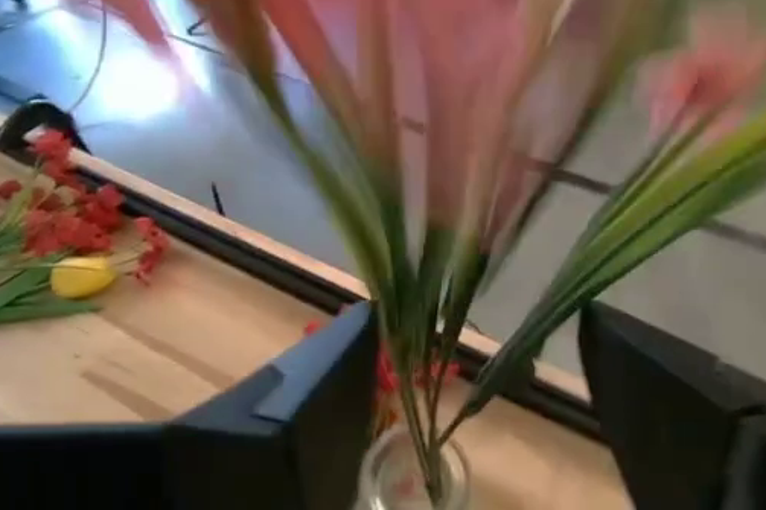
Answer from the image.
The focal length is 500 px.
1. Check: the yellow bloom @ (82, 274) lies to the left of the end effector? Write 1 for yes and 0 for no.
1
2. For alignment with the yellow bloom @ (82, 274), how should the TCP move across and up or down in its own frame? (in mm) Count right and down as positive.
[-312, 120]
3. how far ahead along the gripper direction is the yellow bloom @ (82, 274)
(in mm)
279
